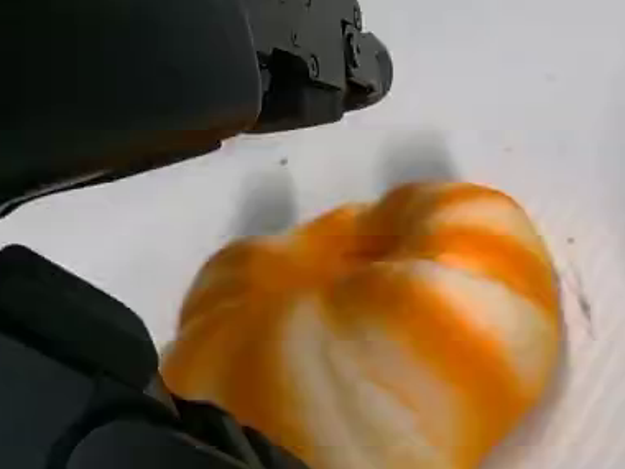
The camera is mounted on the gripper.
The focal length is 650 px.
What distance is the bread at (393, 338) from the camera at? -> 5.2 in
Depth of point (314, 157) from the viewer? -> 9.7 in
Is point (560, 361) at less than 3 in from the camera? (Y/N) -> N
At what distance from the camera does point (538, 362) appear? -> 5.4 in
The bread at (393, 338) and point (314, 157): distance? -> 5.0 in
